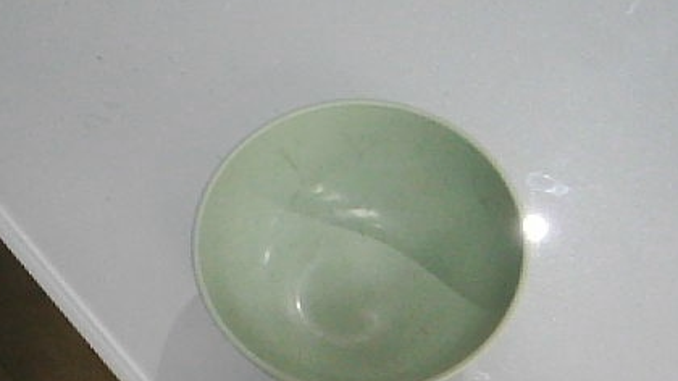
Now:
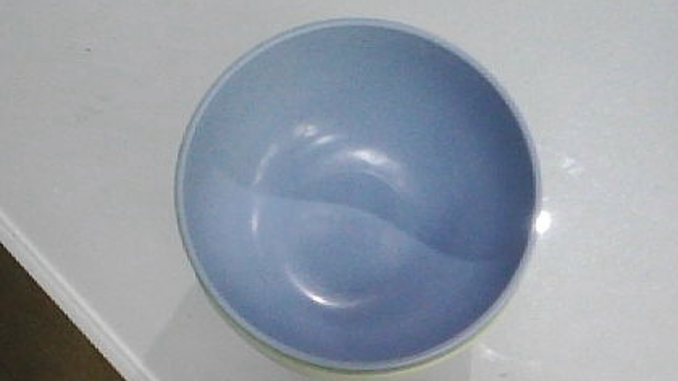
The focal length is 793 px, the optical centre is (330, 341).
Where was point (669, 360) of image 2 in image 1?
out of view
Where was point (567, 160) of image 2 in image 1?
[561, 188]
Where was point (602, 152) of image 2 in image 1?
[598, 182]
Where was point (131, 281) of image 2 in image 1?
[134, 291]
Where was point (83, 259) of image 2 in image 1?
[87, 267]
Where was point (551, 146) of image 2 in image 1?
[548, 173]
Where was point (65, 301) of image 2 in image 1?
[68, 307]
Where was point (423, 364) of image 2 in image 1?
out of view
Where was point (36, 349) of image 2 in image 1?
[30, 340]
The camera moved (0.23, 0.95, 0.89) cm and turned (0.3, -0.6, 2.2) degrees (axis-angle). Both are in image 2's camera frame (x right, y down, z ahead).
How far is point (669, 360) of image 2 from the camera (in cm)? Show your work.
In image 1: out of view, so can't triangulate
Depth ≈ 34.5 cm
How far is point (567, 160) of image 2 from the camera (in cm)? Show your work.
In image 1: (561, 188)
Lens distortion: small
Corrected for the turn = (561, 188) rotated by (-0.3, 0.6, -2.2) degrees = (564, 183)
Parallax in y = 183 − 160 = 23 px
Pixels from centre = 183 − 341 = -158 px
Depth = (focal length × move down − pixels from centre × move ahead) / parallax = (793 × 0.95 − (-158) × 0.89) / 23 = (753.35 − (-140.62)) / 23 = 893.97 / 23 = 38.9 cm
